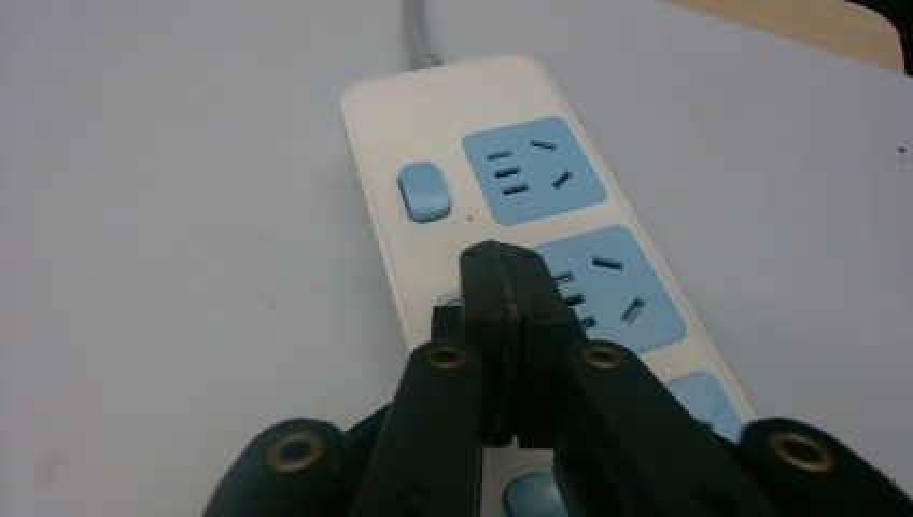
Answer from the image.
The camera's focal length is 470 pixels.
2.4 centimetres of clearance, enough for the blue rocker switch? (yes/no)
Yes
